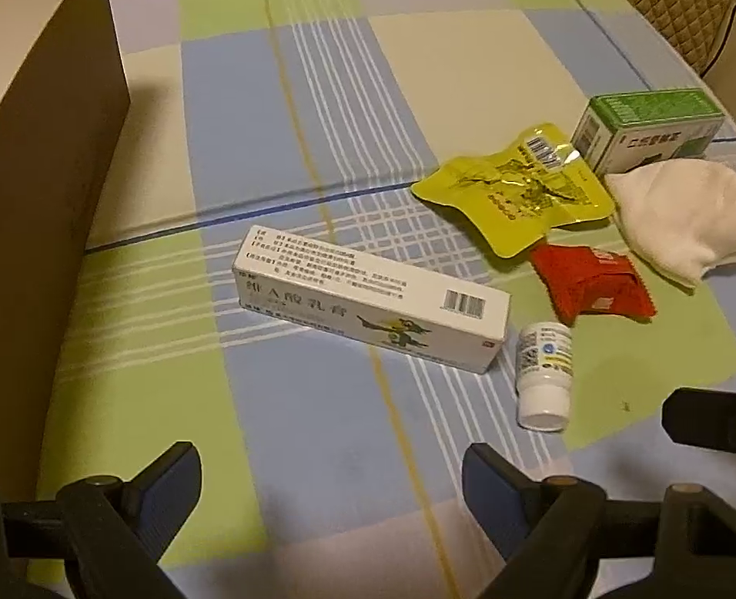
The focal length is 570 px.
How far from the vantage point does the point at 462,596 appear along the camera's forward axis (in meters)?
0.224

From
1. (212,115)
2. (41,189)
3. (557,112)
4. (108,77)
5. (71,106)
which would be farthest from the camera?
(557,112)

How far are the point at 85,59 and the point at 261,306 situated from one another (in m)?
0.161

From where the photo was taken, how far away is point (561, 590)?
0.065m

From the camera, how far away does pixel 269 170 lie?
32.8 centimetres

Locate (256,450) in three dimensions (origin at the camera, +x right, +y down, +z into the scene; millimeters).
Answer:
(-49, 67, 247)

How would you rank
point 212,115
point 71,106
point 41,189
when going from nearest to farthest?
1. point 41,189
2. point 71,106
3. point 212,115

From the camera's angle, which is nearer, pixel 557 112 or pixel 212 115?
pixel 212 115

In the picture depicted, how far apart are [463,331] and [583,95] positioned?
0.262 metres

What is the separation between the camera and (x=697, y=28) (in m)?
0.801

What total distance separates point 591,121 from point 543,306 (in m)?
0.125

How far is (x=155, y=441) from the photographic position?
243 mm

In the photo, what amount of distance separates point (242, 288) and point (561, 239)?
0.188m

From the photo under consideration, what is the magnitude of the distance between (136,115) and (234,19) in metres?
0.123

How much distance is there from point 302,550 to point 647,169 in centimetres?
29.8

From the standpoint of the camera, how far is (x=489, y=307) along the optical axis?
253 millimetres

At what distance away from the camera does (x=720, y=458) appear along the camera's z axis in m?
0.266

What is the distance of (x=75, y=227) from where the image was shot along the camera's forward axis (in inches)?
10.75

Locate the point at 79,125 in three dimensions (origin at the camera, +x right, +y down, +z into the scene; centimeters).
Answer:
(-14.9, -9.2, 26.3)

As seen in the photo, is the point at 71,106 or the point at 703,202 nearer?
the point at 71,106

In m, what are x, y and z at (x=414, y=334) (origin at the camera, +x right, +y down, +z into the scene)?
(0.021, 0.016, 0.262)

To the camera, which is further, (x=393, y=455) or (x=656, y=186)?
(x=656, y=186)

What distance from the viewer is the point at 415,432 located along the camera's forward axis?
0.260 metres
